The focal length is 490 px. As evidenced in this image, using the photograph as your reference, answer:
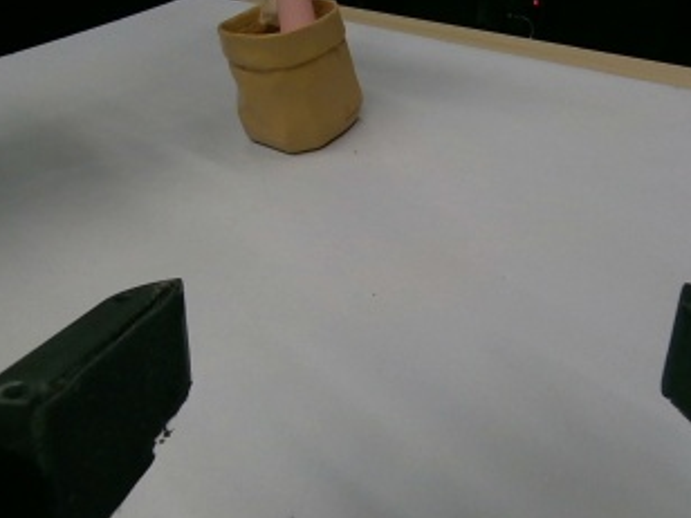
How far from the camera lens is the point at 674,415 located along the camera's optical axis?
0.163m

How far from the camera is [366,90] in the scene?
386 millimetres

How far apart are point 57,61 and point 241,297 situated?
1.394 ft

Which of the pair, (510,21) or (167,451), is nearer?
(167,451)

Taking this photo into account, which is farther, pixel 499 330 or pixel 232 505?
pixel 499 330

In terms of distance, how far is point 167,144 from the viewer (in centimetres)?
35.6

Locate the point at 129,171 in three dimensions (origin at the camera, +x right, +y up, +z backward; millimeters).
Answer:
(-144, 58, -334)

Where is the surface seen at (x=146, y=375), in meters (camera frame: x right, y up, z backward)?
(-0.031, -0.019, -0.079)

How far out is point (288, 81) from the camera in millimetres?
291

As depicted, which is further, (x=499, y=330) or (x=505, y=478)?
(x=499, y=330)

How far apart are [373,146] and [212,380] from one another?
0.612ft

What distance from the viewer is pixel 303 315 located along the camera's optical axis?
222 millimetres

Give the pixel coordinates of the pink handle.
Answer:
(295, 7)

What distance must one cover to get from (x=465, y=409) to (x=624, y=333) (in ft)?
0.249

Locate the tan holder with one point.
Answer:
[290,75]

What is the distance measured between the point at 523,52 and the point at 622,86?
139mm

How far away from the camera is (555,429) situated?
0.167 meters

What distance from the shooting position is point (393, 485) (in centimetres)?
16.2

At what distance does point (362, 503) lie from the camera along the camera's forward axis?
159mm
